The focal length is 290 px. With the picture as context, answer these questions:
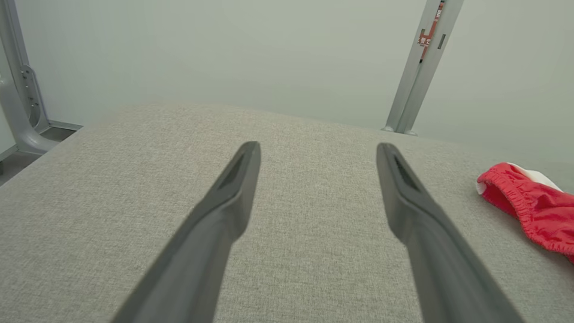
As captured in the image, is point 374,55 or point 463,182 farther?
point 374,55

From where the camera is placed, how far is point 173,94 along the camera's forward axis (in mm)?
797

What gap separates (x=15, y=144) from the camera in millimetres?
760

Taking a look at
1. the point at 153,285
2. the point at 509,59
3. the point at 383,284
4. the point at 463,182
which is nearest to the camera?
the point at 153,285

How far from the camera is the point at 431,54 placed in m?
0.66

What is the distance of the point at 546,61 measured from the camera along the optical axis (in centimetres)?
63.2

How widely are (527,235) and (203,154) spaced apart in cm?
35.8

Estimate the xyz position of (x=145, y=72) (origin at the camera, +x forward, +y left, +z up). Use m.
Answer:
(0.770, 0.366, 0.232)

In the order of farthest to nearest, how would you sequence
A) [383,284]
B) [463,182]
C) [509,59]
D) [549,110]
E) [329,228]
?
[549,110] > [509,59] > [463,182] > [329,228] > [383,284]

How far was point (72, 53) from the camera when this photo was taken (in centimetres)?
76.3

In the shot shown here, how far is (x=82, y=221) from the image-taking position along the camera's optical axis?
0.854 feet

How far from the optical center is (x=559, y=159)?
2.540 ft

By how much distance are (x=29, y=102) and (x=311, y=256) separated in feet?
3.18

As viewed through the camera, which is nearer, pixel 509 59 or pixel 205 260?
pixel 205 260

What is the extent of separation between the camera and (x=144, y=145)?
35.8cm

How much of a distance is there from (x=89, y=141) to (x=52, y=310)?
0.22 meters

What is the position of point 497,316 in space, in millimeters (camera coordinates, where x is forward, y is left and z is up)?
(53, -39, -29)

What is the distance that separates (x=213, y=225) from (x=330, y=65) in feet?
2.26

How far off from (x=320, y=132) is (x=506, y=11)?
553mm

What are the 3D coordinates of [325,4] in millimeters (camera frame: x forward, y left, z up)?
(626, -87, 354)

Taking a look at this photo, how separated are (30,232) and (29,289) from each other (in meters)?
0.06

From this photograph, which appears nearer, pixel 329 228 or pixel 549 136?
pixel 329 228

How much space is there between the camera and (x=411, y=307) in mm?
222
